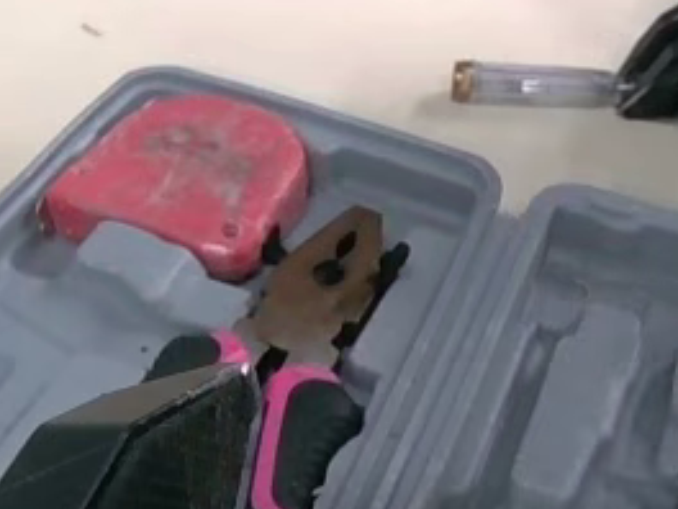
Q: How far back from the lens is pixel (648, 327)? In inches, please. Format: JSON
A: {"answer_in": 10.2}
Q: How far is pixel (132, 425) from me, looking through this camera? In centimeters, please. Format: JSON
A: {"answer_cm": 7.7}
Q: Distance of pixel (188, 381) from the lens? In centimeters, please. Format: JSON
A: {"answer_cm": 9.1}
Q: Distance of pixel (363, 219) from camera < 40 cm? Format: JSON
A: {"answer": true}
